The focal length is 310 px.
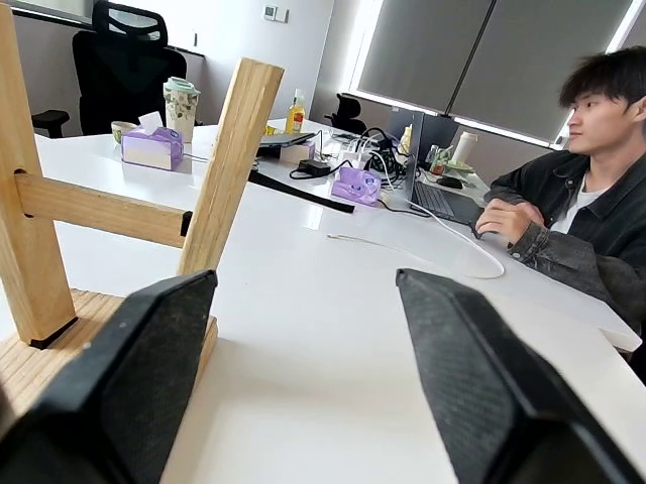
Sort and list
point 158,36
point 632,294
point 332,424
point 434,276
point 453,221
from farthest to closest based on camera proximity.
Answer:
point 158,36
point 453,221
point 632,294
point 332,424
point 434,276

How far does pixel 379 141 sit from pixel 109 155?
0.697 meters

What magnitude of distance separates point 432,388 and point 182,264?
16.4 cm

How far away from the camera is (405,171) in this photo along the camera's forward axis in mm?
997

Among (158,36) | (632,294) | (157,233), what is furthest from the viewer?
(158,36)

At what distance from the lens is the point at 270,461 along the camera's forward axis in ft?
0.689

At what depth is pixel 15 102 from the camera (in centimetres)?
15.9

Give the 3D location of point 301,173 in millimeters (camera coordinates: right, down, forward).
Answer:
(-43, -232, 831)

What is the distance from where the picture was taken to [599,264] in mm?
571

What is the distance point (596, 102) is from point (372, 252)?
2.006 feet

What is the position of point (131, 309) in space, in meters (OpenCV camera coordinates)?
(-0.040, 0.011, 0.067)

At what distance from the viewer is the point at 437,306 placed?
0.251 ft

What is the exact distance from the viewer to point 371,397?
0.273m

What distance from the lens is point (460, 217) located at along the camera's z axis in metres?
0.799

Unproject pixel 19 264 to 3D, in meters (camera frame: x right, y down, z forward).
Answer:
(-0.182, 0.003, 0.186)

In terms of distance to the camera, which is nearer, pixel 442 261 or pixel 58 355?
pixel 58 355

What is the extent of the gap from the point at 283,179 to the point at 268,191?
9.7cm

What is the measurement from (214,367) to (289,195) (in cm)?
46.6

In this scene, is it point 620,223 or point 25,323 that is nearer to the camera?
point 25,323

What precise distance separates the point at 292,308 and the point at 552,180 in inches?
34.25

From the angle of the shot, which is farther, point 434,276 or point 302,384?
point 302,384

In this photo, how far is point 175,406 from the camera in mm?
75

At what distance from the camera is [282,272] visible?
1.333 feet
